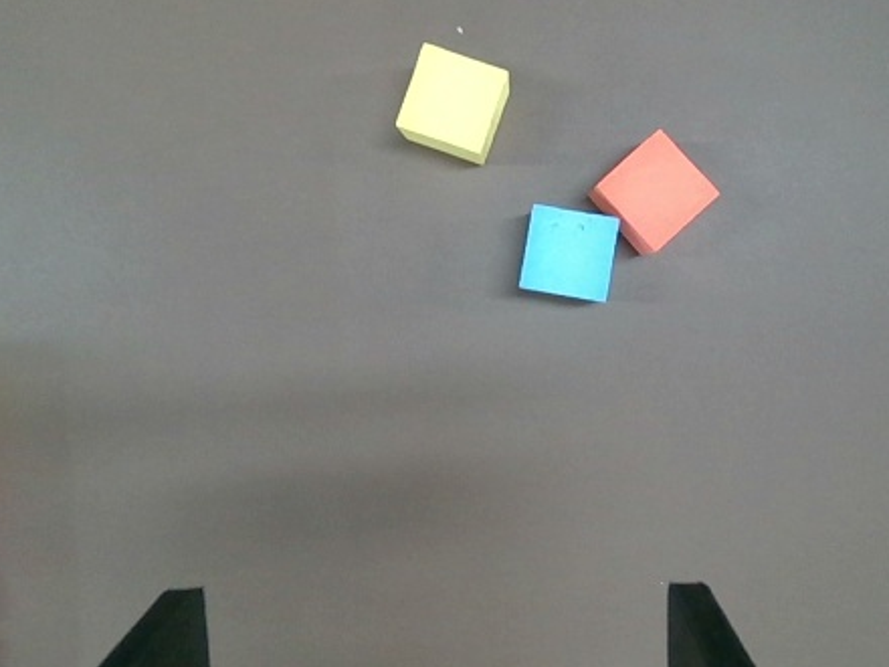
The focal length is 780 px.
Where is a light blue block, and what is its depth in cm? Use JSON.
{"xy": [568, 261], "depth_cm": 53.9}
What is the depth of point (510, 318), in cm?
60.1
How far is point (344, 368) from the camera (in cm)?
60.8
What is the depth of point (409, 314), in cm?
60.4
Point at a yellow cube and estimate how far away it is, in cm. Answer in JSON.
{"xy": [455, 98], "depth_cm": 53.6}
